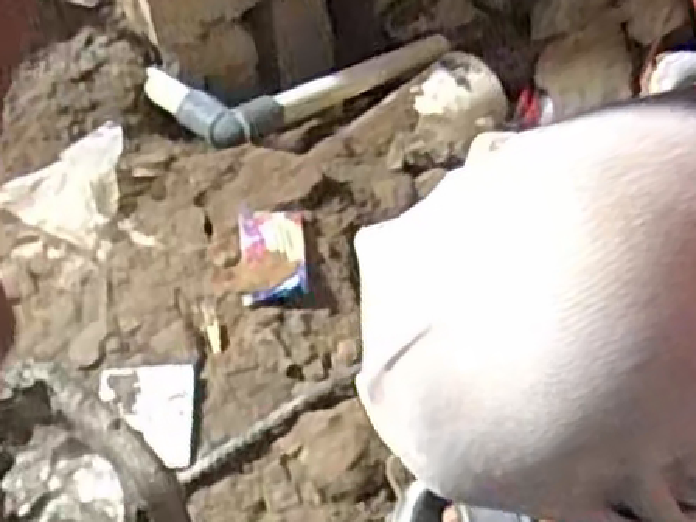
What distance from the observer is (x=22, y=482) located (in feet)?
1.83

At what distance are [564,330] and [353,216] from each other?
554mm

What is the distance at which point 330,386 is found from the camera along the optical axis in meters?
0.69

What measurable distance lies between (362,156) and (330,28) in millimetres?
208

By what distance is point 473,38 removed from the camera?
44.12 inches

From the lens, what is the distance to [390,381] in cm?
30.5

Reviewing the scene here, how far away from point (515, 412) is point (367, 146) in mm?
658

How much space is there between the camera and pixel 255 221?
781 mm

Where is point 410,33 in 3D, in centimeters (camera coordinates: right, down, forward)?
(6.7, -24.4, 111.7)

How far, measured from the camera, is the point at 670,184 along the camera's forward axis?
11.64 inches

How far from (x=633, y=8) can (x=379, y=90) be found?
289 mm

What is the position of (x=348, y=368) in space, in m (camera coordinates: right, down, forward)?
(0.001, 0.072, 0.693)

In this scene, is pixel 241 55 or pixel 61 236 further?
pixel 241 55

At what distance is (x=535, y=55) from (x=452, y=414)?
83.0 cm

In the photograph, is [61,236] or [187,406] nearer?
[187,406]

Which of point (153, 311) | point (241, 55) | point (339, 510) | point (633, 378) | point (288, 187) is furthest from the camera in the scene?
point (241, 55)

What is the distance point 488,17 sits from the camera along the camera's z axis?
1.11 metres

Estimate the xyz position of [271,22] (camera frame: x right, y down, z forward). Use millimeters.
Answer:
(-73, -226, 993)

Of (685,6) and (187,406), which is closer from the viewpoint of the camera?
(187,406)

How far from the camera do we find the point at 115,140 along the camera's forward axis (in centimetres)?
84.7

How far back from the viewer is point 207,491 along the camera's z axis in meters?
0.68

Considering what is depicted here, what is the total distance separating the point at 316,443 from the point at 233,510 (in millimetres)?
67

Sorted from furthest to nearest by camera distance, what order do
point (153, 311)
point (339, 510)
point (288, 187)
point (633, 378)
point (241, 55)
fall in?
point (241, 55)
point (288, 187)
point (153, 311)
point (339, 510)
point (633, 378)
